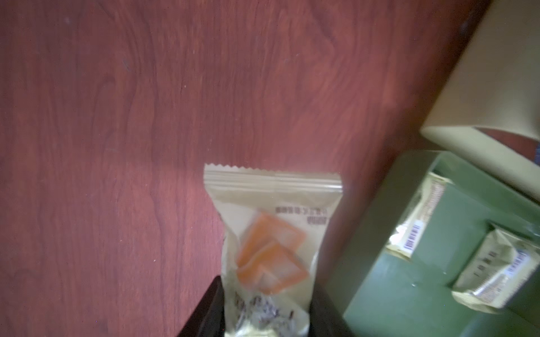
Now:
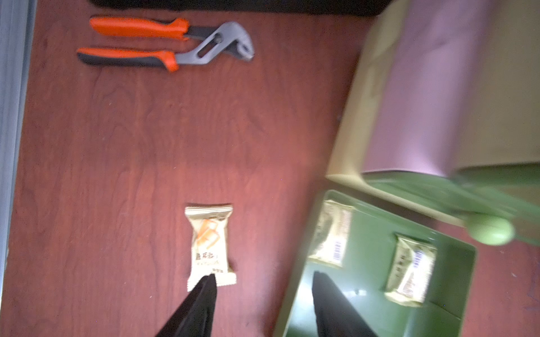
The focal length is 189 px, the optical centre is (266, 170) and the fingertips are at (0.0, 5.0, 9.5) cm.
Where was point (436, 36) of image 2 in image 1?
out of view
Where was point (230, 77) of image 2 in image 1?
out of view
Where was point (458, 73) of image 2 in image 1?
out of view
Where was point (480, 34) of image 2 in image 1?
out of view
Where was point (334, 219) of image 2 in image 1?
[422, 196]
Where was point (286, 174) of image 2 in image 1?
[355, 118]
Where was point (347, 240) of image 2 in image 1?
[427, 224]
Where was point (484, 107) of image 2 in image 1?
out of view
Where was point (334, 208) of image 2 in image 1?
[427, 181]
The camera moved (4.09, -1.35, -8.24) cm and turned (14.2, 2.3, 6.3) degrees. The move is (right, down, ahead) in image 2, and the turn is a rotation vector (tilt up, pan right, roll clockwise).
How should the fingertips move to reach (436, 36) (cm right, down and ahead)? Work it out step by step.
In image 1: out of view, so can't triangulate
Depth ≈ 12.8 cm
Right of the camera ≈ 11.6 cm
Down from the camera ≈ -8.6 cm
From the fingertips = (right, down, depth) − fingertips = (11.6, -8.6, 12.8) − (0.0, 5.0, 9.5) = (11.6, -13.6, 3.3) cm
Between the fingers? no
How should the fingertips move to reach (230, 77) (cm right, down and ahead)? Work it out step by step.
In image 1: out of view, so can't triangulate
Depth ≈ 25.6 cm
Right of the camera ≈ -5.0 cm
Down from the camera ≈ -11.9 cm
From the fingertips = (right, down, depth) − fingertips = (-5.0, -11.9, 25.6) − (0.0, 5.0, 9.5) = (-5.0, -16.9, 16.1) cm
Between the fingers? no
